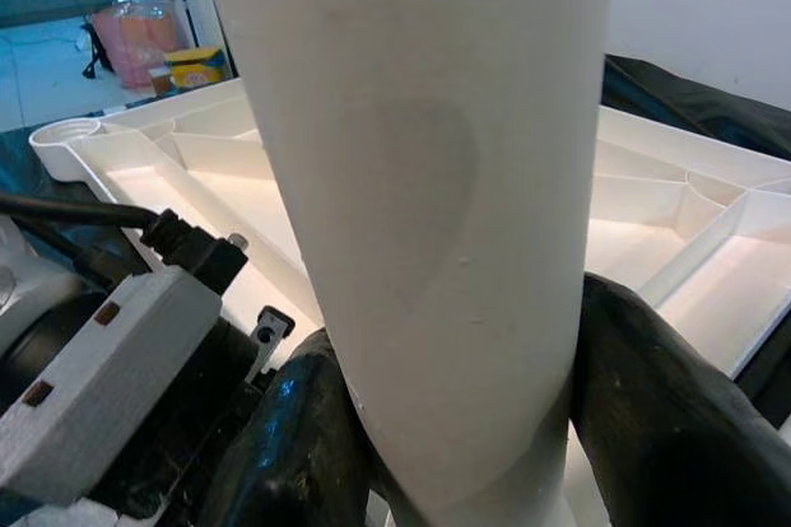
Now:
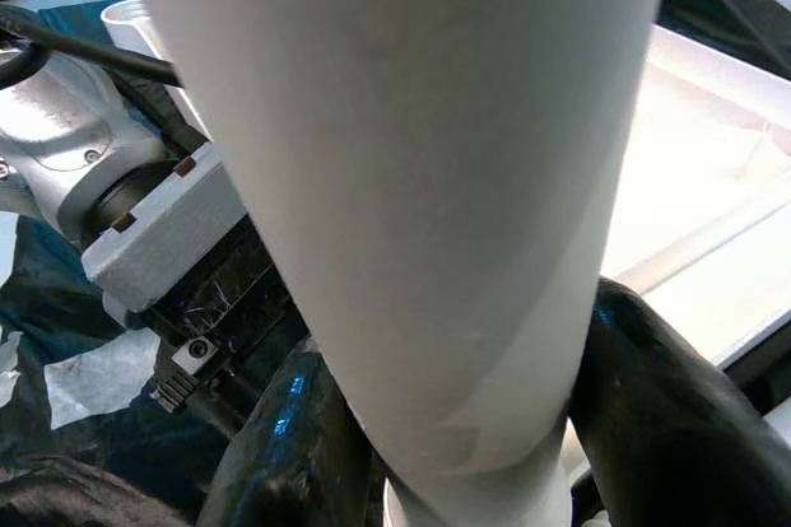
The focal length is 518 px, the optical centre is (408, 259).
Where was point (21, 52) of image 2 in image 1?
out of view
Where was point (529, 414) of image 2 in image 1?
on the gripper
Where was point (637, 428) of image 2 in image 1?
on the gripper
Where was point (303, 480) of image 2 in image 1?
on the gripper
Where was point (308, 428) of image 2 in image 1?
on the gripper
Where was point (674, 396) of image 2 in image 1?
on the gripper
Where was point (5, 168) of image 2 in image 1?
out of view
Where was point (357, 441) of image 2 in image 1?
on the gripper
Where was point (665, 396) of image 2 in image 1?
on the gripper
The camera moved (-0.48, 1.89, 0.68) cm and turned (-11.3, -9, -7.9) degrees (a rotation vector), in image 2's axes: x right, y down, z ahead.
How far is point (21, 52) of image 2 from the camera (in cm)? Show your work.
Match in image 1: out of view, so can't triangulate
Depth by eye ~ 15.1 cm
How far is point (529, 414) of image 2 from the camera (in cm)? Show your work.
Match in image 1: it moves with the camera, so can't triangulate
Depth by eye ~ 6.5 cm
